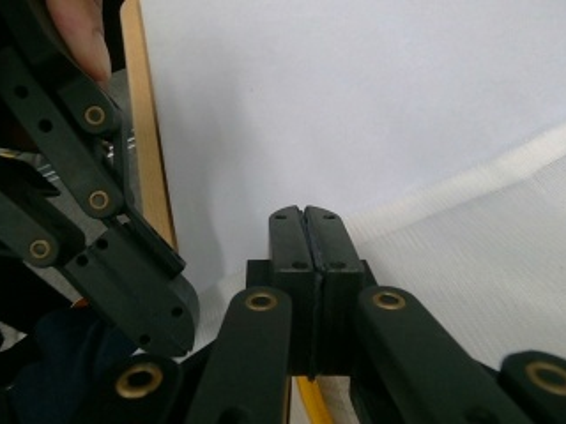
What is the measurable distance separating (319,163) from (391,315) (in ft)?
0.28

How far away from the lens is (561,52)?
5.53 inches

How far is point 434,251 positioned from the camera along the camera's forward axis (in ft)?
0.35

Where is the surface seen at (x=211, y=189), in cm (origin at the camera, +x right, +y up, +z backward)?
(-2.7, 0.8, -14.6)

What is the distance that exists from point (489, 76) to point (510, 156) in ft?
0.12

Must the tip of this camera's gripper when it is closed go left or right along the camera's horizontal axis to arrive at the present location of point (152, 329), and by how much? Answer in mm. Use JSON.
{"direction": "left", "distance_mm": 39}

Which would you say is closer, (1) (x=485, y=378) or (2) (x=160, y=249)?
(1) (x=485, y=378)

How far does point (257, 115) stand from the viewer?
15.9 centimetres

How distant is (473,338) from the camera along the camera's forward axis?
0.310 ft

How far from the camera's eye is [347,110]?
0.15 metres

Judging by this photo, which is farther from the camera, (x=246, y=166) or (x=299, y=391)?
(x=246, y=166)

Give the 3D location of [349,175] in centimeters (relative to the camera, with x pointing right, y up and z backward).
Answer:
(2.3, 1.3, -13.5)

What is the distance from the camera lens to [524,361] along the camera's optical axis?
5.6 centimetres

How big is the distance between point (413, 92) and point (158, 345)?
4.89 inches

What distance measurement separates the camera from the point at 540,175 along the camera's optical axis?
0.362ft

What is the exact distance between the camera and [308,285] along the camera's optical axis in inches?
2.97

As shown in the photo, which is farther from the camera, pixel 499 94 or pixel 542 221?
pixel 499 94

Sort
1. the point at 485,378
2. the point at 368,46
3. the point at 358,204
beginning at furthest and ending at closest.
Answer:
the point at 368,46, the point at 358,204, the point at 485,378

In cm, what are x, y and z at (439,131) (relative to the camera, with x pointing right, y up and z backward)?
(5.4, 2.8, -13.6)

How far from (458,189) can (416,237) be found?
0.081 ft

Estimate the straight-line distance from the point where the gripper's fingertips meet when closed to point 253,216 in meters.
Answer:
0.03

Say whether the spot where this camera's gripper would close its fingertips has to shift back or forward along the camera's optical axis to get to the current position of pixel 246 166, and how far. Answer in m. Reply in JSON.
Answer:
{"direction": "forward", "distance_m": 0.035}

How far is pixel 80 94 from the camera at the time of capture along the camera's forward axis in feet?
0.29

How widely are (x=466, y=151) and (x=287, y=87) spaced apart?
0.248 ft

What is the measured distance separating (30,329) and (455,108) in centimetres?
41.3

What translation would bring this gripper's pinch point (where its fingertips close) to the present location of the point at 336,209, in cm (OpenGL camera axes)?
(1.3, 0.9, -1.8)

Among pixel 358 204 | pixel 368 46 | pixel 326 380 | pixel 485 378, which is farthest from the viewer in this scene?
pixel 368 46
